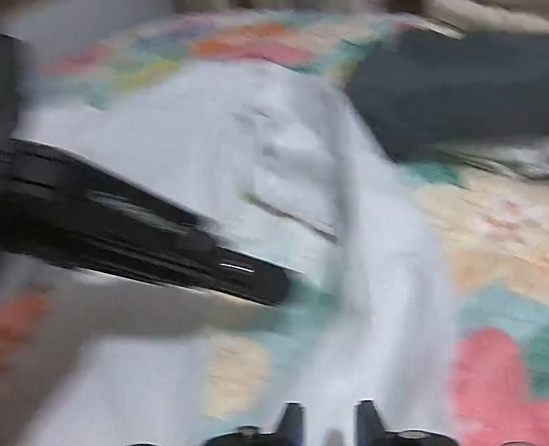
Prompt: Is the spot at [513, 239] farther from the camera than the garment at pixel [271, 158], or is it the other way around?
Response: garment at pixel [271, 158]

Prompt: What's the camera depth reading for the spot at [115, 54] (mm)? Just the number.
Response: 893

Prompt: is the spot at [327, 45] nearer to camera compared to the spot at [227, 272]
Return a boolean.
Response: False

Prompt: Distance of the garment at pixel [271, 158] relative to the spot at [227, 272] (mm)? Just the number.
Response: 173

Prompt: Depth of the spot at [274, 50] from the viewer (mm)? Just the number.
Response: 627

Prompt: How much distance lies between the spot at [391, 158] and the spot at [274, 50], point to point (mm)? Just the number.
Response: 360

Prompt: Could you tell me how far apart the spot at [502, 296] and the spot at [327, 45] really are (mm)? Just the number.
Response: 465

